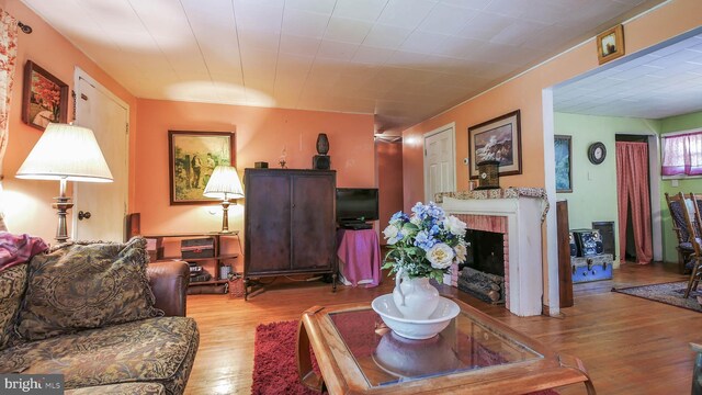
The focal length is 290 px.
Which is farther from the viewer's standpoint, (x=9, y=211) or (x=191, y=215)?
(x=191, y=215)

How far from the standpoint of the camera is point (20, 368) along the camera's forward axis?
1.03 m

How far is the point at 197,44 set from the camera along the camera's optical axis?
237 centimetres

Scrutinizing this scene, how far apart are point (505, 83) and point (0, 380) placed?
4.01 metres

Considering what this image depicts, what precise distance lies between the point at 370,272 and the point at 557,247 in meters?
1.97

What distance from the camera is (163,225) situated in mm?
3592

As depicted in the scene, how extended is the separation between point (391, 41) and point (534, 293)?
2.56 metres

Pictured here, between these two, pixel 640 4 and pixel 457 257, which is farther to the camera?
pixel 640 4

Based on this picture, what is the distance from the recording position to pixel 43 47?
2.03m

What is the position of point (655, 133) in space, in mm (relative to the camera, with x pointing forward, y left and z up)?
(4680, -4883, 1029)

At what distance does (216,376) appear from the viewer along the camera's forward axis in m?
1.72

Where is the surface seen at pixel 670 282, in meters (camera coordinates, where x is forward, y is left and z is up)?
(3.50, -3.83, -1.02)

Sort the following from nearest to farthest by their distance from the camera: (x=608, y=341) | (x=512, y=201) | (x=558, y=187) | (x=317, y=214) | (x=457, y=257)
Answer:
(x=457, y=257) < (x=608, y=341) < (x=512, y=201) < (x=317, y=214) < (x=558, y=187)

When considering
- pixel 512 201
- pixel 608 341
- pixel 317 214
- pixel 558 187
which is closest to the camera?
pixel 608 341

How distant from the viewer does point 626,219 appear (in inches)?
185

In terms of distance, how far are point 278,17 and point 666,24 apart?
2.54 metres

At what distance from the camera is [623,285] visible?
11.4 ft

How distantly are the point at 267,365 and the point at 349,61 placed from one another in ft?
8.21

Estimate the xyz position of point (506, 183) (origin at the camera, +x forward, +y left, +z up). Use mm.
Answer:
(3223, -1715, 151)

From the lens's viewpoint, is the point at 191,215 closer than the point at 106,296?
No

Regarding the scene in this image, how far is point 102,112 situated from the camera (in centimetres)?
281

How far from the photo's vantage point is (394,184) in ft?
21.8

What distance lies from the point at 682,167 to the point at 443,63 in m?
4.52
